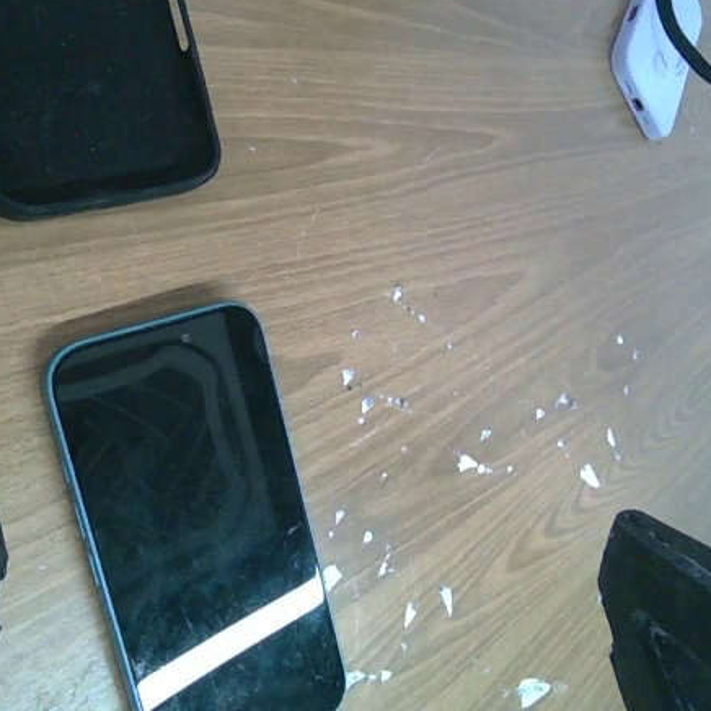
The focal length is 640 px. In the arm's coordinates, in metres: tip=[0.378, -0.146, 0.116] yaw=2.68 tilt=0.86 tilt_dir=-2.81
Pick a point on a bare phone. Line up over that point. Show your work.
Bare phone: at (168, 421)
Spot straight below the gripper: (69, 491)
Offset right in the picture: about 0.028 m
Offset up in the picture: about 0.017 m
Picture right, in the arm's axes = (cos(yaw), sin(yaw)) = (cos(2.68), sin(2.68)) = (-0.895, 0.445)
Picture up, in the arm's axes = (-sin(yaw), cos(yaw)) = (-0.445, -0.895)
Move = offset right * picture right + offset up * picture up = 0.028 * (-0.895, 0.445) + 0.017 * (-0.445, -0.895) = (-0.033, -0.003) m
New position = tip + move = (0.378, -0.146) + (-0.033, -0.003) = (0.345, -0.149) m
Length of the move = sqrt((-0.033)^2 + (-0.003)^2) = 0.033 m
Lined up to begin with (within 0.02 m)? 0.033 >= 0.02, so no
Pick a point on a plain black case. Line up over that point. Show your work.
Plain black case: at (74, 95)
Spot straight below the gripper: (69, 491)
Offset right in the picture: about -0.003 m
Offset up in the picture: about 0.110 m
Picture right, in the arm's axes = (cos(yaw), sin(yaw)) = (cos(2.68), sin(2.68)) = (-0.895, 0.445)
Picture up, in the arm's axes = (-sin(yaw), cos(yaw)) = (-0.445, -0.895)
Move = offset right * picture right + offset up * picture up = -0.003 * (-0.895, 0.445) + 0.110 * (-0.445, -0.895) = (-0.046, -0.100) m
New position = tip + move = (0.378, -0.146) + (-0.046, -0.100) = (0.332, -0.246) m
Length of the move = sqrt((-0.046)^2 + (-0.100)^2) = 0.110 m
Lined up to begin with (within 0.02 m)? 0.110 >= 0.02, so no
